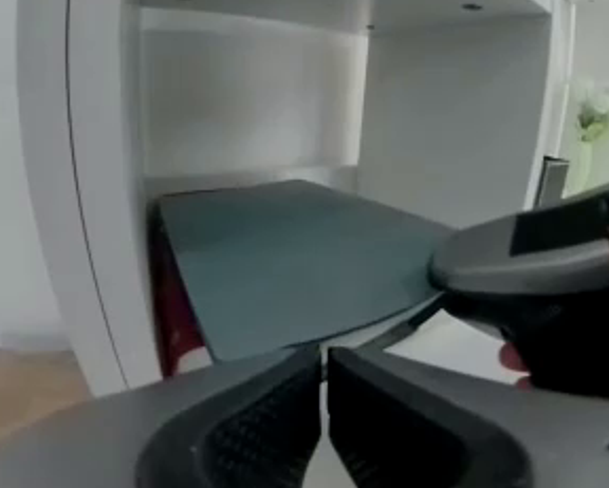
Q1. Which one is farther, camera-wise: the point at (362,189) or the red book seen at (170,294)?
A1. The point at (362,189) lies farther out.

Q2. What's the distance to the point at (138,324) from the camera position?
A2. The point at (138,324) sits about 11.2 cm away.

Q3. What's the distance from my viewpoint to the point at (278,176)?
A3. That's 36.9 cm.

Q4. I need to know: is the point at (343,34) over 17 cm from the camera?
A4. Yes

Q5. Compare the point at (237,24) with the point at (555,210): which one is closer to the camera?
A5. The point at (555,210) is the nearer one.

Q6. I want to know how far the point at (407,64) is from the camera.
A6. I'd estimate 28.7 cm.

